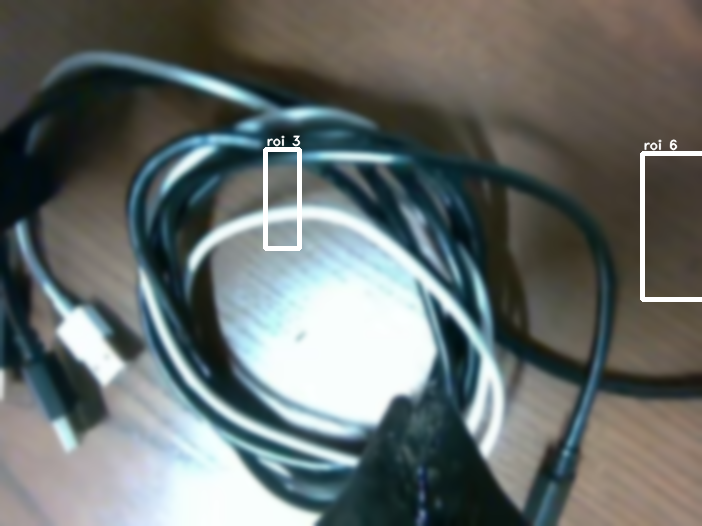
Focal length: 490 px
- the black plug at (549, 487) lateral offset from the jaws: Right: 41 mm.
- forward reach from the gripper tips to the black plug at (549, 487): 32 mm.
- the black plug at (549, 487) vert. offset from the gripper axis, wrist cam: Down: 47 mm.
